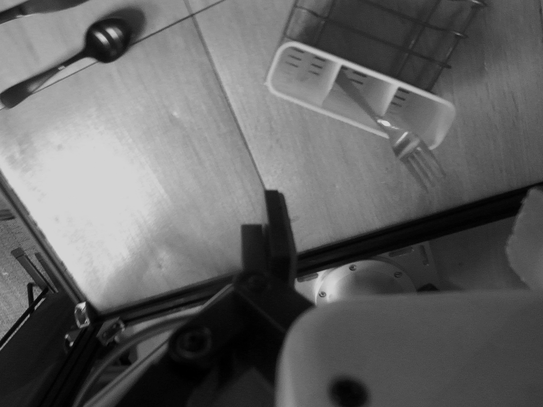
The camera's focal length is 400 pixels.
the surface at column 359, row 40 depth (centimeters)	41.5
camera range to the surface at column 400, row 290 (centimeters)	52.3
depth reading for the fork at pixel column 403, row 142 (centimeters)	33.7
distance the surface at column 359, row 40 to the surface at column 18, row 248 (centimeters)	168.2
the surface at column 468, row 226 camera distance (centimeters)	48.5
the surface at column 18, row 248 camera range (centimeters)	160.6
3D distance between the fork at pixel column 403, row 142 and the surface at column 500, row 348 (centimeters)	27.7
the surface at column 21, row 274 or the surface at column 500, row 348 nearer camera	surface at column 500, row 348
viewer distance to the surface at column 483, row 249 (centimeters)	51.6
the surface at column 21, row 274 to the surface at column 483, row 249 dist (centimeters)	177.0
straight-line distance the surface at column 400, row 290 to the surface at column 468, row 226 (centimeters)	11.0
